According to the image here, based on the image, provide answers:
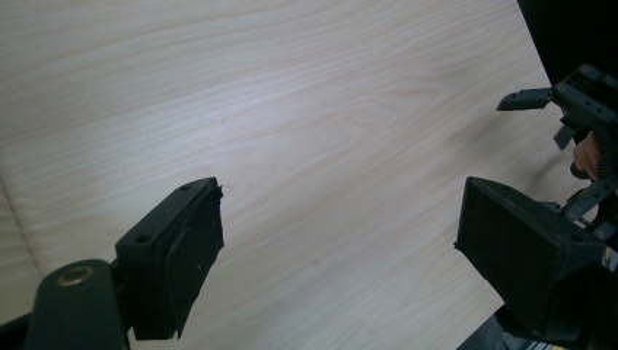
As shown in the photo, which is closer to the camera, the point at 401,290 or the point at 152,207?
the point at 152,207

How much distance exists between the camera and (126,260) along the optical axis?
63 millimetres

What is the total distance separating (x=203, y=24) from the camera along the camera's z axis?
253 millimetres

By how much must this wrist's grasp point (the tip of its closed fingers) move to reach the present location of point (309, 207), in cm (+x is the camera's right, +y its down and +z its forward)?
(-0.9, 2.0, 15.7)

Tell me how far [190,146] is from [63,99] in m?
0.087

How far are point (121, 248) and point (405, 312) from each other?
11.38 inches

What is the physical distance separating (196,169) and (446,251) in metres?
0.253

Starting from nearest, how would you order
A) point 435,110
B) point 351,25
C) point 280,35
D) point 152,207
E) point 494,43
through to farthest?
point 152,207 → point 280,35 → point 351,25 → point 435,110 → point 494,43

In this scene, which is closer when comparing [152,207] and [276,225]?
[152,207]

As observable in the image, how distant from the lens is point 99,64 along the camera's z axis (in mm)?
224

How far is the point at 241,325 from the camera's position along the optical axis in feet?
0.791

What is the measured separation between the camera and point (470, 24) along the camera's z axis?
36.6cm

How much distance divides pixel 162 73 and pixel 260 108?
7.8 cm

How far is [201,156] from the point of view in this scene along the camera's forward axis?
24.3cm

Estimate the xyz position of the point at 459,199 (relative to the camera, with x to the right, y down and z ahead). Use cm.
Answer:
(15.9, 2.5, 33.4)

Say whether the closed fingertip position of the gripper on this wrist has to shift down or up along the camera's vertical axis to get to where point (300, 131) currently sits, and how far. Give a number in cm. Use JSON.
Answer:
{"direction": "up", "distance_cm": 4.5}

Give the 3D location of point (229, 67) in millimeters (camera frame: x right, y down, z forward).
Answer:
(-65, -88, 258)

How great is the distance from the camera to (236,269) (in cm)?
24.4

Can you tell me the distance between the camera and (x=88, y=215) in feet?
0.699

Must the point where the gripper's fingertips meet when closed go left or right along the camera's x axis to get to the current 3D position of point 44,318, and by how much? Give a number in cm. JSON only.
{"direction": "left", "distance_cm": 5.2}

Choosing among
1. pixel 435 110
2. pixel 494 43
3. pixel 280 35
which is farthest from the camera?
pixel 494 43

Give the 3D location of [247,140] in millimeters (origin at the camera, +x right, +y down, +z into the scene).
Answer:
(-51, -28, 257)

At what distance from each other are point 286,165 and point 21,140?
180 mm

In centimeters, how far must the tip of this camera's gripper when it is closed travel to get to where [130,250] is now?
6.8

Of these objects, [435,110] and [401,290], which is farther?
[435,110]

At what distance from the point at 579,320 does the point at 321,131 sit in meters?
0.230

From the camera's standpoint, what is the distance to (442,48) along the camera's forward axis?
346 mm
